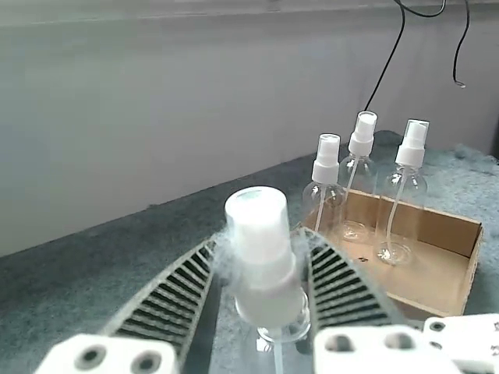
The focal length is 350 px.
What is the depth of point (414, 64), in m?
0.71
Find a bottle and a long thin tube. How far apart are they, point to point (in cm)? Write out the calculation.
Bottle: at (404, 190), depth: about 33.3 cm
Long thin tube: at (404, 171), depth: about 32.8 cm
Offset across the image: about 1.8 cm
Depth offset = 33.3 - 32.8 = 0.5 cm
Distance = sqrt(offset across the image^2 + depth offset^2) = sqrt(1.8^2 + 0.5^2) = 1.9 cm
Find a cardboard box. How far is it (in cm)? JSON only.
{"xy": [432, 286], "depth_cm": 33.3}
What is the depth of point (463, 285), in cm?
31.6
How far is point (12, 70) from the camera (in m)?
0.35
